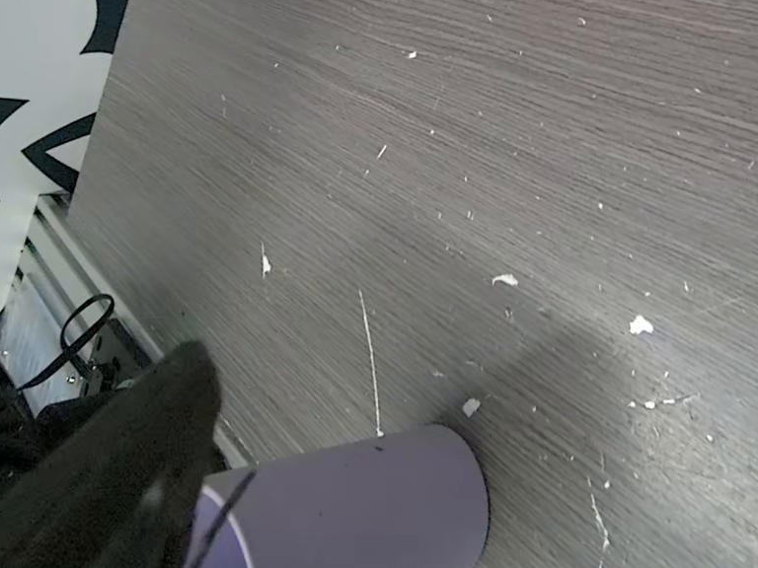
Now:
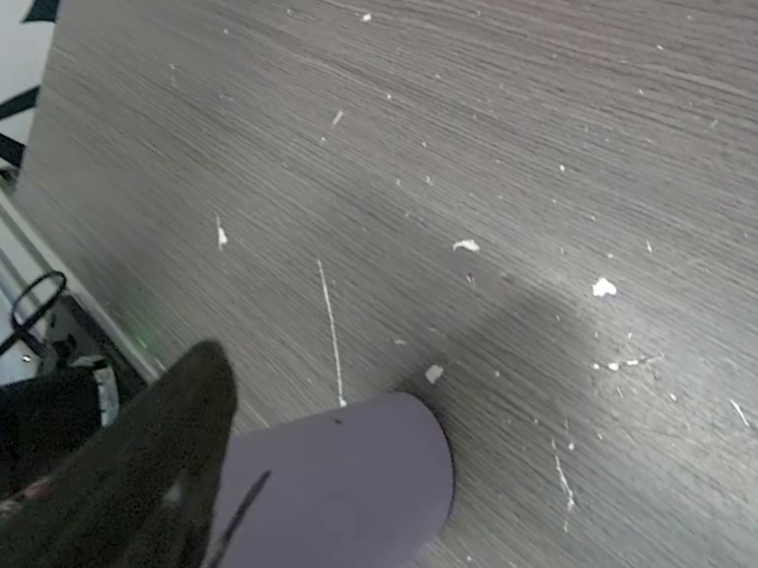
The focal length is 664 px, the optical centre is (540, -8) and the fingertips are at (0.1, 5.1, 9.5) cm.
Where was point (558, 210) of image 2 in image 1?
[596, 247]
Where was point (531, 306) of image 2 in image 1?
[568, 342]
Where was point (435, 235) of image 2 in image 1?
[475, 268]
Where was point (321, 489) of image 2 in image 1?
[356, 518]
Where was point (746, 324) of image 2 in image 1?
out of view
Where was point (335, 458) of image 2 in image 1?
[370, 487]
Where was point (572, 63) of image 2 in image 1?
[611, 104]
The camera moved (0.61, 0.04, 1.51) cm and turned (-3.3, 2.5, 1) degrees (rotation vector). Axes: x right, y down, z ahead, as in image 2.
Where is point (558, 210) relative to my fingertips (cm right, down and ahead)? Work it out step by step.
In image 1: (596, 247)
Lens distortion: small
Corrected for the turn = (596, 247) rotated by (3.3, -2.5, -1) degrees = (570, 203)
Shift in x = 570 − 558 = 12 px
Pixels from centre = 570 − 540 = 30 px
Depth = (focal length × move right − pixels from centre × move ahead) / shift = (664 × 0.61 − 30 × 1.51) / 12 = (405.04 − 45.3) / 12 = 359.74 / 12 = 30.0 cm
Right of the camera ≈ 0.8 cm
Down from the camera ≈ 9.2 cm
From the fingertips = (right, down, depth) − fingertips = (0.8, 9.2, 30.0) − (0.1, 5.1, 9.5) = (0.7, 4.1, 20.5) cm
Between the fingers? no
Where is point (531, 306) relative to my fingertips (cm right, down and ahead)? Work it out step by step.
In image 1: (568, 342)
Lens distortion: small
Corrected for the turn = (568, 342) rotated by (3.3, -2.5, -1) degrees = (544, 294)
Shift in x = 544 − 531 = 13 px
Pixels from centre = 544 − 540 = 4 px
Depth = (focal length × move right − pixels from centre × move ahead) / shift = (664 × 0.61 − 4 × 1.51) / 13 = (405.04 − 6.04) / 13 = 399 / 13 = 30.7 cm
Right of the camera ≈ -0.4 cm
Down from the camera ≈ 13.5 cm
From the fingertips = (right, down, depth) − fingertips = (-0.4, 13.5, 30.7) − (0.1, 5.1, 9.5) = (-0.5, 8.4, 21.2) cm
Between the fingers? no
